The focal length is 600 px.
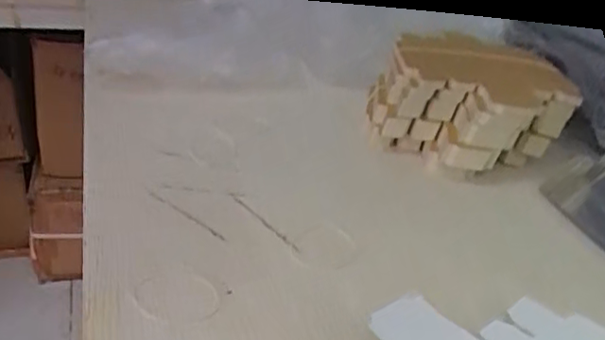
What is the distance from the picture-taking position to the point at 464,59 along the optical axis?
611mm

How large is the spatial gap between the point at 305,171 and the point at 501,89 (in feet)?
0.90

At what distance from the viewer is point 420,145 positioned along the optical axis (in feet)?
2.14

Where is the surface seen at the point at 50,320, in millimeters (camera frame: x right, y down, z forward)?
(-548, 328, 1314)

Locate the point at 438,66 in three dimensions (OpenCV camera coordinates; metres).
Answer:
(0.139, -0.106, 0.620)

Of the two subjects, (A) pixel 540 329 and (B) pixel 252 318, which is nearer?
(A) pixel 540 329

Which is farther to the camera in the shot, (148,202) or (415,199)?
(415,199)

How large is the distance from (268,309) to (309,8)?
408 mm

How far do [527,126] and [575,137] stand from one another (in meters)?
0.12

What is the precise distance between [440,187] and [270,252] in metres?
0.21

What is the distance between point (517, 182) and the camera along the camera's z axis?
2.037ft

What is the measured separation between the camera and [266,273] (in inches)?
19.72

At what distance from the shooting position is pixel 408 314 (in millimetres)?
364

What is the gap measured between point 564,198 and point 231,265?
32.9 cm

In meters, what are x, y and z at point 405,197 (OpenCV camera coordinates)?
(0.105, 0.029, 0.620)

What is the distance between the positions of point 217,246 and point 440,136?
27.3 centimetres

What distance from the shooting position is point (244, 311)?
0.49 meters

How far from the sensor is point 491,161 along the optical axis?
0.59 m

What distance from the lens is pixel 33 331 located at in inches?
50.96

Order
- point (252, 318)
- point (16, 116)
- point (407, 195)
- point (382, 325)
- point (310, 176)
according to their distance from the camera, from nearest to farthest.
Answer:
1. point (382, 325)
2. point (252, 318)
3. point (407, 195)
4. point (310, 176)
5. point (16, 116)

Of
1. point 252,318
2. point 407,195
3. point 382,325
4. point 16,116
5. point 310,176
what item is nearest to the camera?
point 382,325

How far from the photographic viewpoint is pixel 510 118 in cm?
57.7

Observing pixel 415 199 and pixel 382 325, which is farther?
pixel 415 199
